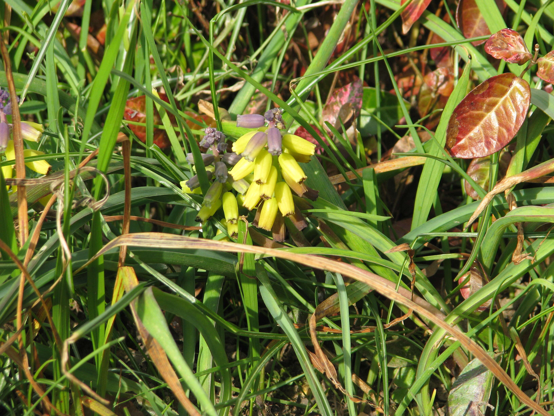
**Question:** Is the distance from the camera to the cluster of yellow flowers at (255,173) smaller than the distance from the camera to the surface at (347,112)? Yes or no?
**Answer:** Yes.

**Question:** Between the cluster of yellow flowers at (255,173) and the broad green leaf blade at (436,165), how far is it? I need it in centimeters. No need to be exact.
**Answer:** Looks like 7 cm.

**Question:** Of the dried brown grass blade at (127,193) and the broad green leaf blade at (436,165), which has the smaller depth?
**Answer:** The closer one is the dried brown grass blade.

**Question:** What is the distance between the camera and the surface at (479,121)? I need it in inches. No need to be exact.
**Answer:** Maybe 7 in.

